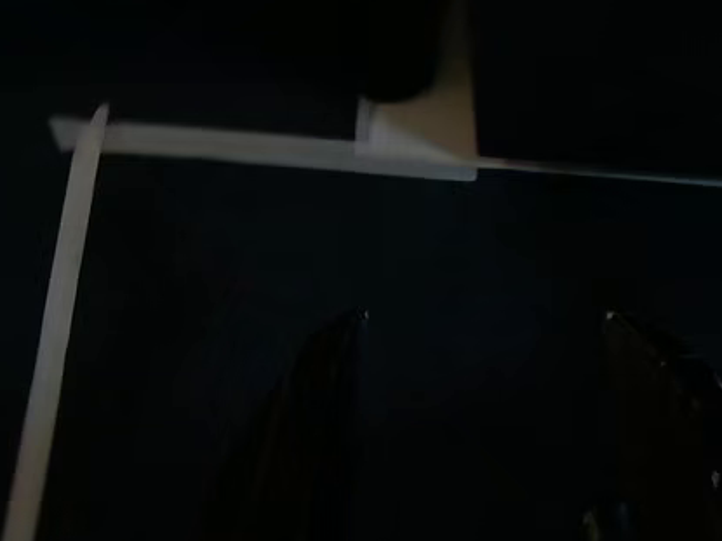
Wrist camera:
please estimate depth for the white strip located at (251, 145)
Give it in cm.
70.8 centimetres

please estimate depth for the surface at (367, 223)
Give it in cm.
68.0 centimetres

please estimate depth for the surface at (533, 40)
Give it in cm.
40.9 centimetres

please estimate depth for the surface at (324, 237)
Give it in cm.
68.5 centimetres

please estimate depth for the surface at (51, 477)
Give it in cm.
70.0 centimetres

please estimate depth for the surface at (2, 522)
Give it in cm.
70.3 centimetres

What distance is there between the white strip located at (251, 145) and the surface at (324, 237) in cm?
11.9 centimetres

